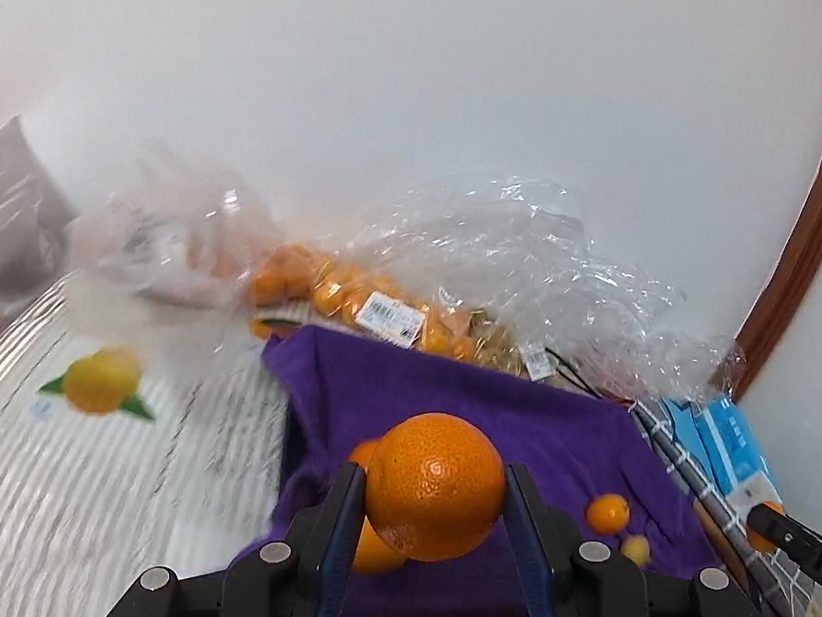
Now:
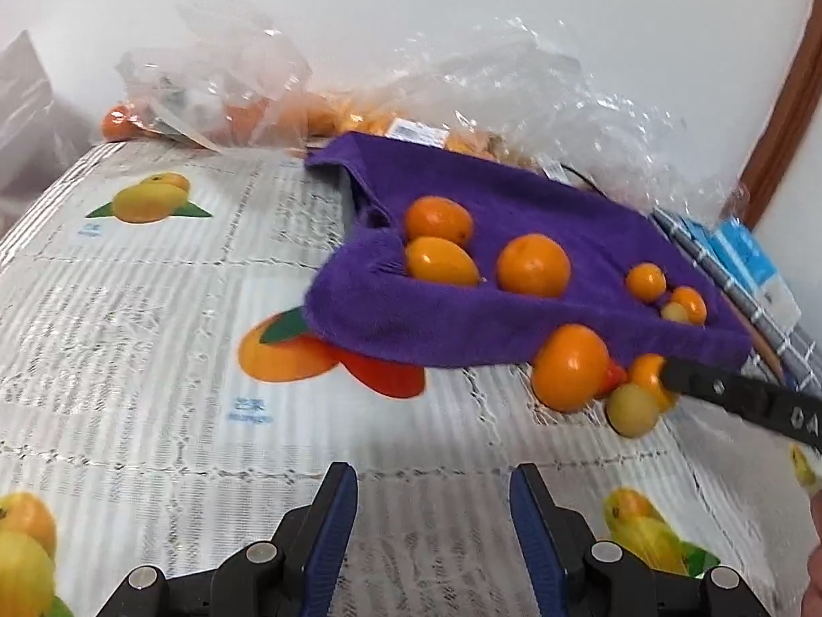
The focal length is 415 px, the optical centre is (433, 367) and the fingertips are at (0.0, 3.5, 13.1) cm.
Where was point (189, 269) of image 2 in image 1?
[126, 493]
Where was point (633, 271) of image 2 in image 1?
[594, 504]
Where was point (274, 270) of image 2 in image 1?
[204, 515]
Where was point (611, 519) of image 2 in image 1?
out of view
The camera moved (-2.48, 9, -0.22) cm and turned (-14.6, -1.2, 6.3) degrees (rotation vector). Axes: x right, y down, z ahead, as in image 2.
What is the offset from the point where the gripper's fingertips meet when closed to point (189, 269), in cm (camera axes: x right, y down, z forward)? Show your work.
Match in image 1: (126, 493)
Lens distortion: too large to triangulate
Estimated depth ≈ 18.4 cm
Right of the camera ≈ -12.7 cm
Down from the camera ≈ -5.1 cm
Offset = (right, down, depth) - fingertips = (-12.7, -5.1, 18.4) - (0.0, 3.5, 13.1) = (-12.7, -8.6, 5.3) cm
If I closed now, would that point be between the fingertips? no
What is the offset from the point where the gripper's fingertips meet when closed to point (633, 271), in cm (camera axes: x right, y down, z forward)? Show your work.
Match in image 1: (594, 504)
Lens distortion: too large to triangulate
Estimated depth ≈ 29.6 cm
Right of the camera ≈ 15.8 cm
Down from the camera ≈ -7.6 cm
Offset = (right, down, depth) - fingertips = (15.8, -7.6, 29.6) - (0.0, 3.5, 13.1) = (15.8, -11.1, 16.5) cm
If I closed now, would that point be between the fingertips? no
